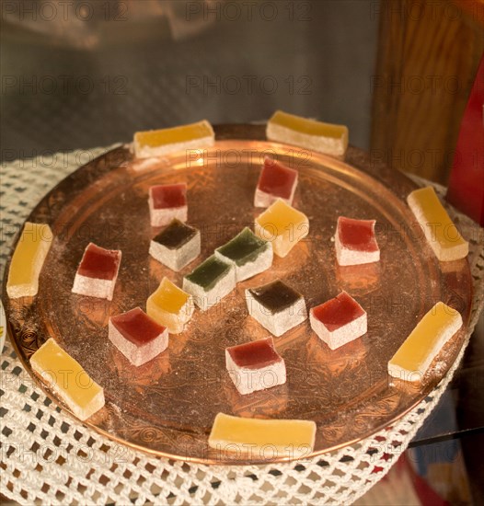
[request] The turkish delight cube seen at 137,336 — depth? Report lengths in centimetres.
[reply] 73.6 cm
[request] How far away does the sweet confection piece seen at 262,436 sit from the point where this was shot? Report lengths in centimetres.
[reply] 69.9 cm
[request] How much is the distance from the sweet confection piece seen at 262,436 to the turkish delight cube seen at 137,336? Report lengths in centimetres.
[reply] 9.9 cm
